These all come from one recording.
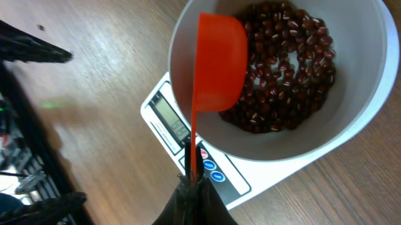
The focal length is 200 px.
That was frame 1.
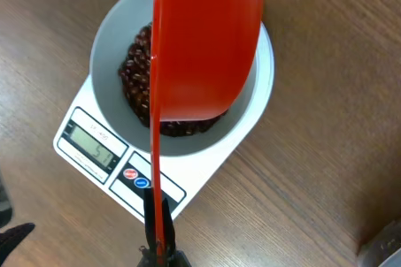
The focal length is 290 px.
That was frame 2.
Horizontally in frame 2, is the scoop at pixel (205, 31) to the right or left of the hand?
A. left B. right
B
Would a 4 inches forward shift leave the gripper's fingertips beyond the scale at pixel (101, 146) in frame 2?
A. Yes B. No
B
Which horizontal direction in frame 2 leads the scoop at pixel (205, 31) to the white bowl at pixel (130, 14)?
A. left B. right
A
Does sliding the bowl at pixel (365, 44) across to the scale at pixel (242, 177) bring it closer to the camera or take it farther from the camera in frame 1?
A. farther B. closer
A
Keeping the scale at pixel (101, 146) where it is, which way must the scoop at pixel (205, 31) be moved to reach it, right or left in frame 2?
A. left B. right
A
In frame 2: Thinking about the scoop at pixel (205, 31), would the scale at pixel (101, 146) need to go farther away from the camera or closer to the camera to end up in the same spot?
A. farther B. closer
B
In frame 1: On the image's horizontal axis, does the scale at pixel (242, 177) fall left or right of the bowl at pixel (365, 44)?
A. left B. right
A
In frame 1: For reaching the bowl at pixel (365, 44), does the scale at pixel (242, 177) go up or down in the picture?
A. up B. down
A
